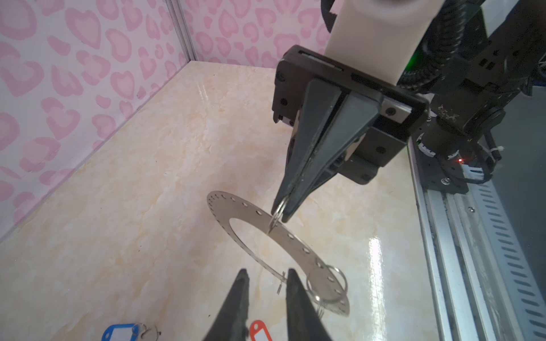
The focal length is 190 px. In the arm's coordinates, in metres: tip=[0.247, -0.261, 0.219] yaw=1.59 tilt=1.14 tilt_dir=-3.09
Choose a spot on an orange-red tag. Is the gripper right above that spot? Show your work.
Orange-red tag: at (258, 329)
Going straight down, the gripper lands at: (275, 314)
Error right in the image ≈ -0.023 m
Error up in the image ≈ -0.016 m
Image right, in the arm's axes = (cos(yaw), sin(yaw)) = (cos(1.59), sin(1.59)) = (-0.019, 1.000)
Image up, in the arm's axes = (-sin(yaw), cos(yaw)) = (-1.000, -0.019)
Move = error right × image right + error up × image up = -0.023 × (-0.019, 1.000) + (-0.016) × (-1.000, -0.019) = (0.016, -0.023) m
Target = tip + move = (0.247, -0.261) + (0.016, -0.023) = (0.263, -0.284) m
Length of the move = √(0.016² + (-0.023)²) = 0.028 m
Lined up (within 0.02 m)? 0.028 ≥ 0.02, so no
